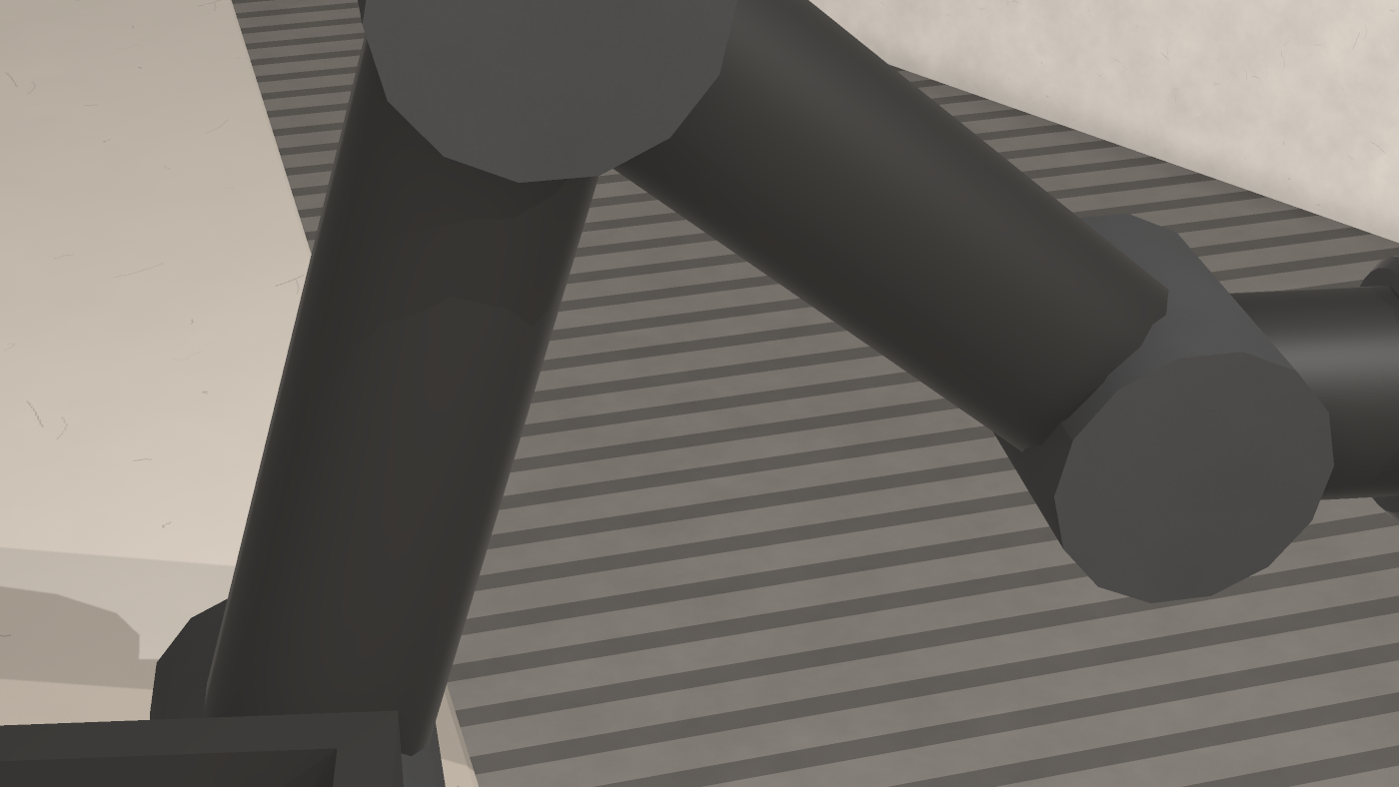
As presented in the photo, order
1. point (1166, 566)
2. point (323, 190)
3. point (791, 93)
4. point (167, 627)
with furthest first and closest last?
point (323, 190) → point (167, 627) → point (1166, 566) → point (791, 93)

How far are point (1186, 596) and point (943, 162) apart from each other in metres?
0.150

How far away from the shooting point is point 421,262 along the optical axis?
0.505m

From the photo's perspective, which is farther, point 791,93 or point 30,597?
point 30,597

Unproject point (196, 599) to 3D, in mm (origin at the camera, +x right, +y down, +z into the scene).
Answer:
(-185, 76, 839)

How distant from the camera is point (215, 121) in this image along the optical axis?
48.23 inches

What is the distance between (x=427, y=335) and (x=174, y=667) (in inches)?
6.06

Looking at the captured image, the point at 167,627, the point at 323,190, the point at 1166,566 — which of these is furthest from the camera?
the point at 323,190

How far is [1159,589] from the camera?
0.612 metres

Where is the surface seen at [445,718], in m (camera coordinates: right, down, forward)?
(-0.087, 0.111, 0.778)

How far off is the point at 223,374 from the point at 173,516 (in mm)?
113

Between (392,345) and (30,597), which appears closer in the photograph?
(392,345)

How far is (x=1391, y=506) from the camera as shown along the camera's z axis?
637 millimetres

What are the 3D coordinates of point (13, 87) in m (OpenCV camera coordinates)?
(-0.380, -0.170, 1.265)

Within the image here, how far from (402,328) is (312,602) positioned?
7.7 centimetres

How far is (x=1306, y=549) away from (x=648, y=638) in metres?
0.579

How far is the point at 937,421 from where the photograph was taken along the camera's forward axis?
2145mm

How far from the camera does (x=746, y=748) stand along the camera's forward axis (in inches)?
67.78

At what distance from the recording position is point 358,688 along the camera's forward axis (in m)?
0.556

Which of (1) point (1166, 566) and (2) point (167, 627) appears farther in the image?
(2) point (167, 627)

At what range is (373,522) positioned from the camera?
1.752 feet

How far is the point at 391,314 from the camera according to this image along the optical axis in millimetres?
511

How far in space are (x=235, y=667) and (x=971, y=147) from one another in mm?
222
